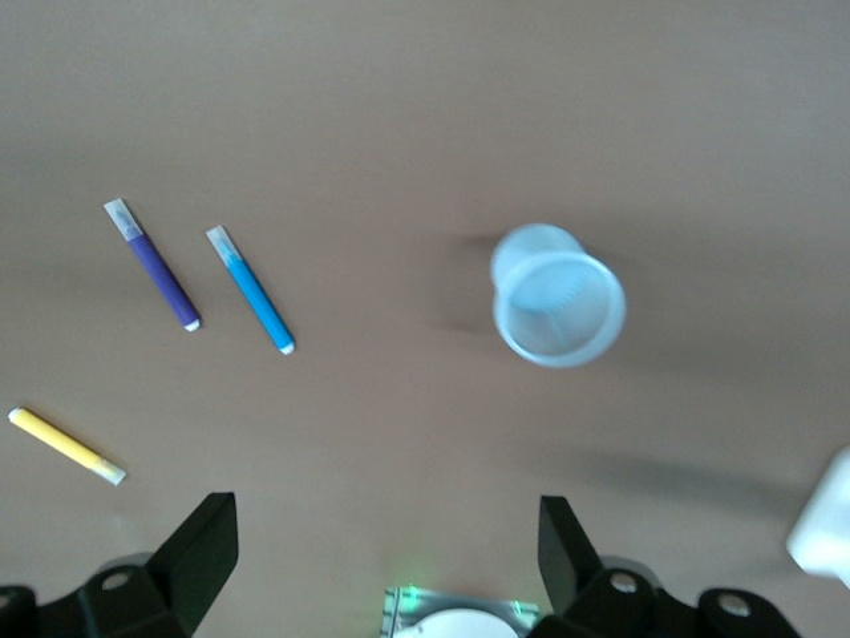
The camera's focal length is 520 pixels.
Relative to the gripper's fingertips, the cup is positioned 13cm to the right, 4cm up and 30cm forward.
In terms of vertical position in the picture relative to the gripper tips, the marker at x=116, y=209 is further up.
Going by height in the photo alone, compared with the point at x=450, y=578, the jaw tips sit higher.
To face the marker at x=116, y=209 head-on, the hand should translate 26cm to the left and 12cm up.
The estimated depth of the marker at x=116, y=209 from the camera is 45cm.
